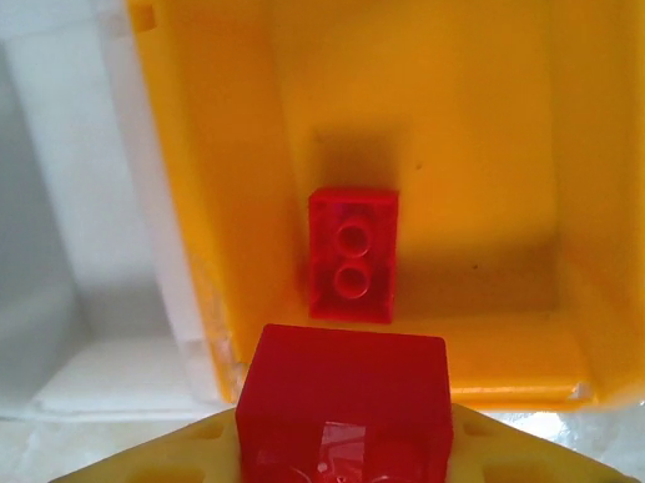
Give me the depth of the red lego at (344, 400). Roughly is fine. Reply in plain English.
7 cm.
depth check: pixel (363, 196) vs the orange container at (613, 131), which is farther
Reply in plain English.
Pixel (363, 196), by depth.
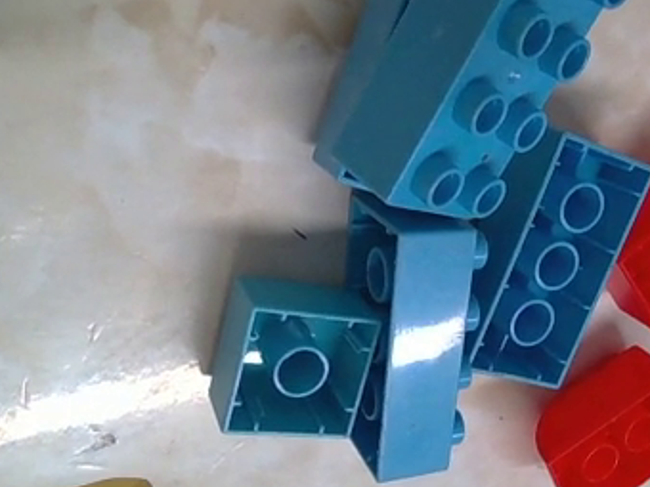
Give me the depth of pixel (433, 270). Roughly is fine. Reply in plain English.
16 cm.
depth check: pixel (503, 447) vs pixel (155, 434), which is farther
Reply in plain English.
Pixel (503, 447), by depth.
